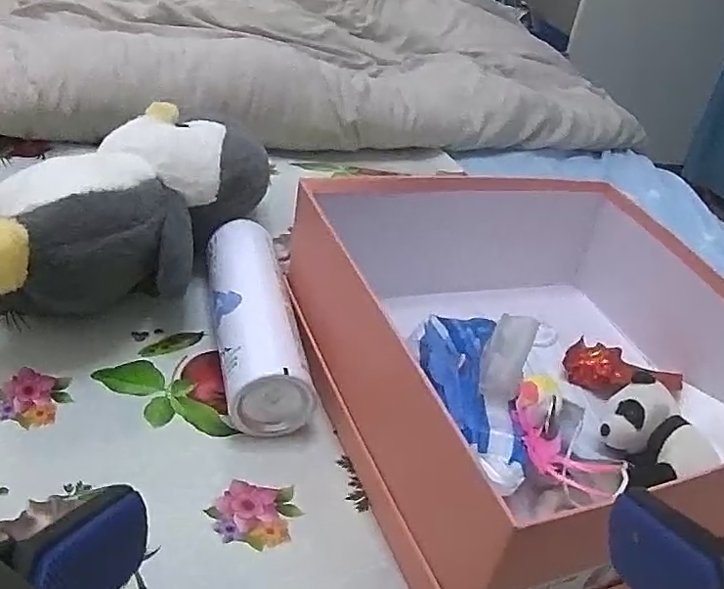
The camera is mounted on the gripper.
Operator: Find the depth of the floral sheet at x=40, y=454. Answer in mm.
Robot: 441
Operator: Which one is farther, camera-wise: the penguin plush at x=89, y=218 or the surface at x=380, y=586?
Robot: penguin plush at x=89, y=218
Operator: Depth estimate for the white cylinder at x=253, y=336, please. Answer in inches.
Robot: 19.6
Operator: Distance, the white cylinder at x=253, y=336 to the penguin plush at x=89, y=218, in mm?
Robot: 140
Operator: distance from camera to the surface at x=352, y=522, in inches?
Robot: 17.5
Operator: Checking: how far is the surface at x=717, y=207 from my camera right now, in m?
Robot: 2.417
